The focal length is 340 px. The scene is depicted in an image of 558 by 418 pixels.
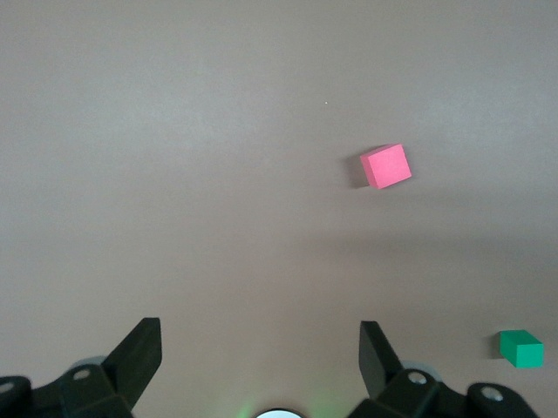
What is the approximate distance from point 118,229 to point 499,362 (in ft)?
2.676

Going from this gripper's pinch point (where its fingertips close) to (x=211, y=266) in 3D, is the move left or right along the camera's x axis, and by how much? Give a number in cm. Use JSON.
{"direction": "left", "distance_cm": 12.7}

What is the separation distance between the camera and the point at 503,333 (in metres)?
0.676

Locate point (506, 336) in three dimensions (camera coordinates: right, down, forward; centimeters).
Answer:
(44.8, 24.7, 66.5)

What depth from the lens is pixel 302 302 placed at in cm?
67.4

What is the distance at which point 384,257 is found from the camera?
2.148 ft

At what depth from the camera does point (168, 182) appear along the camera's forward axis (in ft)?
2.078

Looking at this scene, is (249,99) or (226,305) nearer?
(249,99)

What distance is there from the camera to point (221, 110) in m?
0.608

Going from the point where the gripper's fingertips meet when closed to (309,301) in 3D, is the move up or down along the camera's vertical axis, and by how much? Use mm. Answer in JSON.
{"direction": "down", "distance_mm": 115}

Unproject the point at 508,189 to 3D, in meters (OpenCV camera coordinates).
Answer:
(0.426, -0.044, 0.628)

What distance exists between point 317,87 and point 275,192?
0.667ft

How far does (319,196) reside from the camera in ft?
2.082

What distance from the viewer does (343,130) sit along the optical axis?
2.008 ft

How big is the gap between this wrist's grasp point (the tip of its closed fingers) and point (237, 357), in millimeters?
590

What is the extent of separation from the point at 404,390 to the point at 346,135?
0.555 metres

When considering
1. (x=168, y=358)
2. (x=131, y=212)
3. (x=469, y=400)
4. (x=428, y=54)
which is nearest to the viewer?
(x=469, y=400)

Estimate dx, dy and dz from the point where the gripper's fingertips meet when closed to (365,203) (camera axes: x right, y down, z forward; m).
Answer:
(0.168, -0.080, 0.472)

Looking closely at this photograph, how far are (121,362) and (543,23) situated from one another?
0.778 metres

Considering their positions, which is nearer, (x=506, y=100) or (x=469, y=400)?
(x=469, y=400)

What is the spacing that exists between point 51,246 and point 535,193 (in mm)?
936

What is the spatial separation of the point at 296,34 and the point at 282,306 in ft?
1.666

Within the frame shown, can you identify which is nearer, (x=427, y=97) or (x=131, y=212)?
(x=427, y=97)

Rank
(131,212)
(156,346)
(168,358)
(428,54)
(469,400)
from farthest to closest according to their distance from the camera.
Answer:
(168,358), (131,212), (428,54), (156,346), (469,400)

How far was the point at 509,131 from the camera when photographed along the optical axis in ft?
2.000

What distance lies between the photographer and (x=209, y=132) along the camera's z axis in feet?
2.019

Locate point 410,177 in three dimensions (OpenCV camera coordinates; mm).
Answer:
(239, -66, 627)
